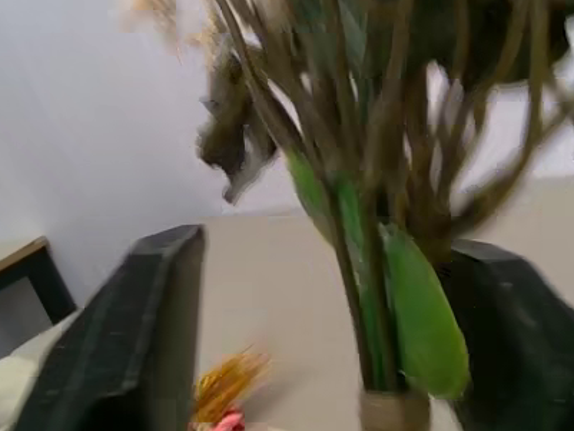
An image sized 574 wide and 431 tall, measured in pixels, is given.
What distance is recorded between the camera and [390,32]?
8.6 centimetres

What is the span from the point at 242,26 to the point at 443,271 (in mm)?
53

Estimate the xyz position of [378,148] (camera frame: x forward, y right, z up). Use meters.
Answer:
(0.088, 0.014, 0.010)

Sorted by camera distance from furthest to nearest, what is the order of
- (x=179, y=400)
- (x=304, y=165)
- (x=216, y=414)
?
(x=216, y=414), (x=304, y=165), (x=179, y=400)

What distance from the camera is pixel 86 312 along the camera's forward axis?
0.230ft

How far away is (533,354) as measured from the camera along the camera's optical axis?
7.1 centimetres

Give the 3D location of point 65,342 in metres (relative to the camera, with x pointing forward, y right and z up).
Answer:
(0.067, -0.026, -0.015)

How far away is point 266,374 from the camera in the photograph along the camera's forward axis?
0.467m

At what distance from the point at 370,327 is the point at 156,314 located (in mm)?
39

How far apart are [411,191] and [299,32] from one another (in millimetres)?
31

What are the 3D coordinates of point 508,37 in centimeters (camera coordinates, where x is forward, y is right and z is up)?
(8.4, 3.3, 2.6)

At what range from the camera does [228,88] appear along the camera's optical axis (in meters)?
0.105

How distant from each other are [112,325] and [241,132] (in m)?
0.051

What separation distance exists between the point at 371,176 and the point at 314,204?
0.014 meters

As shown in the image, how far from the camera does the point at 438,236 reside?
0.295 feet

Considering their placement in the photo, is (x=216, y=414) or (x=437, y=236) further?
(x=216, y=414)

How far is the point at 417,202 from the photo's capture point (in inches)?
3.49

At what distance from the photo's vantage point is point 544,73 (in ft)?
0.283

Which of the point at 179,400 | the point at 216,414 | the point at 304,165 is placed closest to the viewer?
the point at 179,400

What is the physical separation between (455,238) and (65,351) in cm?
6.0

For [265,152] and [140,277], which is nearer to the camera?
[140,277]

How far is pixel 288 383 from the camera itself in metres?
0.448
